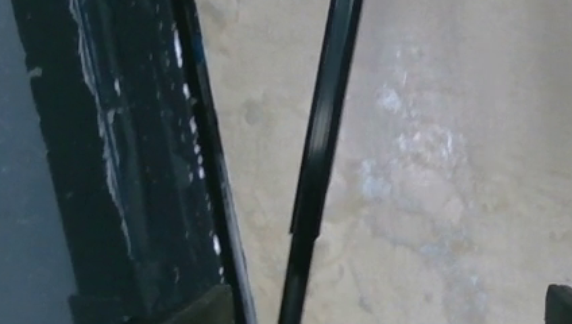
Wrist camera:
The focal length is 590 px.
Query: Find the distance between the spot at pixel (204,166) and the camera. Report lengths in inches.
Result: 13.7 inches
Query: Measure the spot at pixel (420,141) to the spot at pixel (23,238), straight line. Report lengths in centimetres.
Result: 28.2 centimetres
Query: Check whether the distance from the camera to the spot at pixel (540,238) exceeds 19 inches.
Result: No
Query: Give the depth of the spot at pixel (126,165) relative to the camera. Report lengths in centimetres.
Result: 37.0 centimetres
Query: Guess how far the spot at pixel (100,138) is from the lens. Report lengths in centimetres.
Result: 37.2 centimetres
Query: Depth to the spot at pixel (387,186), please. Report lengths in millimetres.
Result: 296 millimetres
